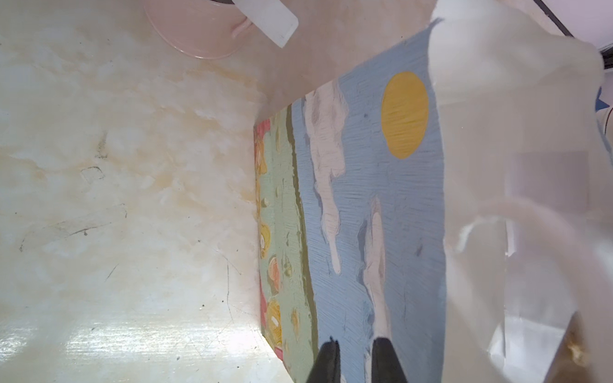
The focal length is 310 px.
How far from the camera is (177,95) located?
305 mm

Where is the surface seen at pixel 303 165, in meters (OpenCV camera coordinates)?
(0.000, -0.015, 0.189)

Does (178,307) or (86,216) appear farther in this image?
(178,307)

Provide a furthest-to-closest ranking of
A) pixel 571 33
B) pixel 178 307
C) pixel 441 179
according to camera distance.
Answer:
pixel 571 33
pixel 178 307
pixel 441 179

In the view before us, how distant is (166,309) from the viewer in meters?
0.312

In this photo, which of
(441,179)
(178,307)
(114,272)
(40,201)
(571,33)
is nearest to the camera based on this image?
(441,179)

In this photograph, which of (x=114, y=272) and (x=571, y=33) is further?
(x=571, y=33)

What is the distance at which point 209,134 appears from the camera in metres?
0.317

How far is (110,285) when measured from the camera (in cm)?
29.5

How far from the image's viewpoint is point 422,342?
0.095 meters

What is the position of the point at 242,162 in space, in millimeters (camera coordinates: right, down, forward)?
(-62, -29, 331)

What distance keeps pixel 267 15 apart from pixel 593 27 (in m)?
0.858

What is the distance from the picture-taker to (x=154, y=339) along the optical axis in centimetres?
30.9

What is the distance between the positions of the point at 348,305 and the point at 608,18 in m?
0.862

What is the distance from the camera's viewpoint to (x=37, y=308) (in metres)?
0.278

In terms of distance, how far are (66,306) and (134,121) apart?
5.90 inches

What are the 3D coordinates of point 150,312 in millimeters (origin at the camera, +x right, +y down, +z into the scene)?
(-137, 101, 307)

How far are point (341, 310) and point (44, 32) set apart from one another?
299 mm

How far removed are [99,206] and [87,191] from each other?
15mm

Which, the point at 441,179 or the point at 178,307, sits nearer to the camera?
the point at 441,179

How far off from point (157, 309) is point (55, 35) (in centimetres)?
22.5

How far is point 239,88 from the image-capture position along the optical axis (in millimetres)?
325

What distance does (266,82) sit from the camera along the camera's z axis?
0.336 metres
